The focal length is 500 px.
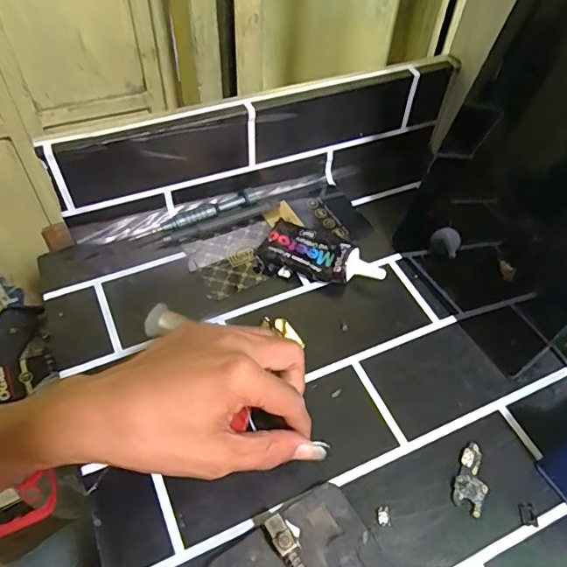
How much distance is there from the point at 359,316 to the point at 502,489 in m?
0.148

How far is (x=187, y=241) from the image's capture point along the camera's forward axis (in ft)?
1.369

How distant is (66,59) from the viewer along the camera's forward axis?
883 mm

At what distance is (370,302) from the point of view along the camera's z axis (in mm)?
389

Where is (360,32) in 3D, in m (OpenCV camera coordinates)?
(0.133, -0.435, 0.866)

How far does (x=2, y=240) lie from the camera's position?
41.34 inches

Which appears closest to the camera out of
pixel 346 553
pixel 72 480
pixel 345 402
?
pixel 346 553

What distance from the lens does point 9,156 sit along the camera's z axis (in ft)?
3.002

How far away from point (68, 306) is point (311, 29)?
0.678 meters

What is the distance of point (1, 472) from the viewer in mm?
273

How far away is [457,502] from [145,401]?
197 mm

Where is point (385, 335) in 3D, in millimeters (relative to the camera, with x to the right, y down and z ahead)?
(76, 39, 373)

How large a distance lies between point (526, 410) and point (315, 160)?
0.881ft

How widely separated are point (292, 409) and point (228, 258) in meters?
0.170

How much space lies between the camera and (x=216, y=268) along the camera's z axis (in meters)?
0.405

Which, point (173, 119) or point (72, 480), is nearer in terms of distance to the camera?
point (173, 119)

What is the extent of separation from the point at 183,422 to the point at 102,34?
0.864 meters

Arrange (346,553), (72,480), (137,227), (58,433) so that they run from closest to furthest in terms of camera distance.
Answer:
(58,433)
(346,553)
(137,227)
(72,480)

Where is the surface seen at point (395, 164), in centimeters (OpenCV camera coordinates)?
(10.9, -11.6, 48.8)

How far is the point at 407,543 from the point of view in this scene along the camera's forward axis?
28.8 centimetres

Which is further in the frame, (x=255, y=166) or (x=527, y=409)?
(x=255, y=166)

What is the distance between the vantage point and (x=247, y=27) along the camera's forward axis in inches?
28.01

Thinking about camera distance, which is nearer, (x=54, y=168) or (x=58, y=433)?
(x=58, y=433)
